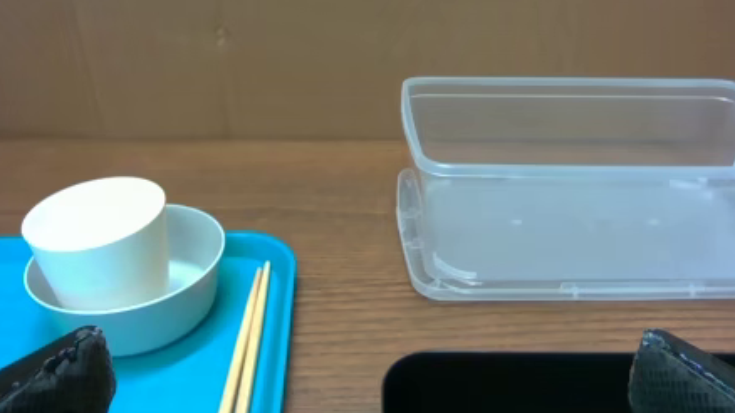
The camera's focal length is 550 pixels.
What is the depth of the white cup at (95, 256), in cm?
33.9
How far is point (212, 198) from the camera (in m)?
0.517
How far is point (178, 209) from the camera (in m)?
0.401
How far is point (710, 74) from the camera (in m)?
0.612
